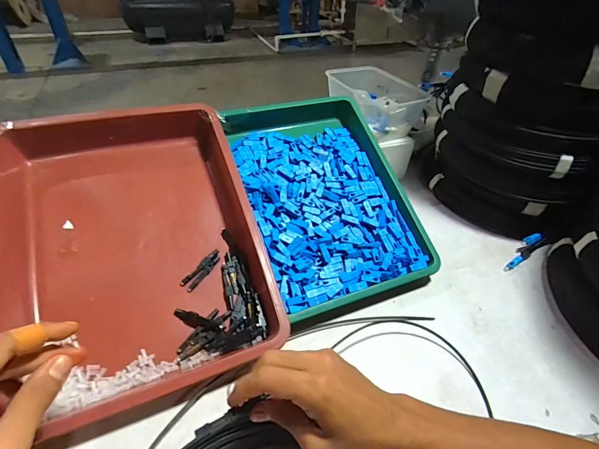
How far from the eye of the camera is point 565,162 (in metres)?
0.427

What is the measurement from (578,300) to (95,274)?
22.48 inches

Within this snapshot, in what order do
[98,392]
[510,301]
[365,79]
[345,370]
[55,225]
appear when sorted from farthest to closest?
[365,79] → [510,301] → [55,225] → [98,392] → [345,370]

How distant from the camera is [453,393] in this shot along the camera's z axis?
0.347 metres

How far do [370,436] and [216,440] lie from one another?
5.04 inches

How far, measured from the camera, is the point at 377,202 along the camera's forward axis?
0.491 m

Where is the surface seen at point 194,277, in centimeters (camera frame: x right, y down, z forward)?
(-12.7, 6.5, 40.2)

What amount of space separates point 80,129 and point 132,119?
6.3 centimetres

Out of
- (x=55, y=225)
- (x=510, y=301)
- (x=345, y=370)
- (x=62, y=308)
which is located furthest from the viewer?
(x=510, y=301)

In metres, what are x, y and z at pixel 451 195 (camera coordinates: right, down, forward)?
(0.263, -0.050, 0.573)

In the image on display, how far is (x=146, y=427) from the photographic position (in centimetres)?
32.0

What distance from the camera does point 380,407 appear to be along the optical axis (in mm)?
260

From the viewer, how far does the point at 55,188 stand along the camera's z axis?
414 millimetres

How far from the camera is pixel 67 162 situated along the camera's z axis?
42.8cm

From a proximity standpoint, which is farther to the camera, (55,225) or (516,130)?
(516,130)

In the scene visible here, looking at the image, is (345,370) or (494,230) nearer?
(345,370)

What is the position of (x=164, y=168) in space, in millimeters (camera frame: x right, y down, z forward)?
(-189, -79, 466)

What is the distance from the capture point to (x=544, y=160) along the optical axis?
1.467ft

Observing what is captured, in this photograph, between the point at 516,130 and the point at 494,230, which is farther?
the point at 494,230

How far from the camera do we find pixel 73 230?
1.316 ft

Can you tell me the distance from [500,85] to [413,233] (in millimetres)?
223

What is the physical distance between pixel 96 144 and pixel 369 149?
1.282 feet

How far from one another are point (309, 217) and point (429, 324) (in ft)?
0.668
